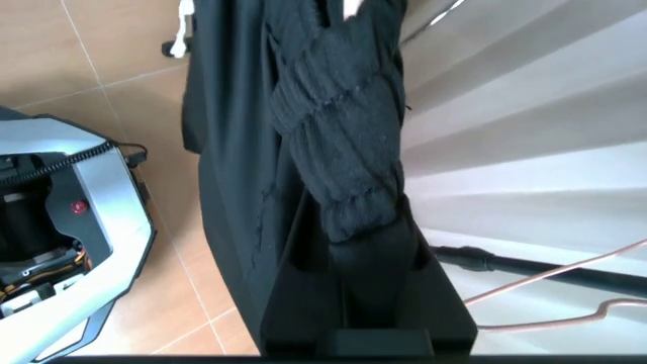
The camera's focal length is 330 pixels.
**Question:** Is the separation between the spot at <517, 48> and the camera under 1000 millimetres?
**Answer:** Yep

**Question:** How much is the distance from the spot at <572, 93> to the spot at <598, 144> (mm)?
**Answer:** 106 millimetres

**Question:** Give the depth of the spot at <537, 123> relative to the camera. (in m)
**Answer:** 0.685 metres

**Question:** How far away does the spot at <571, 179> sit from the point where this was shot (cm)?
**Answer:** 67.0 centimetres

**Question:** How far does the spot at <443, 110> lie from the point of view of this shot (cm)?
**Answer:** 89.2 centimetres

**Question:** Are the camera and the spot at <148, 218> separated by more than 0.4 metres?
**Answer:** Yep

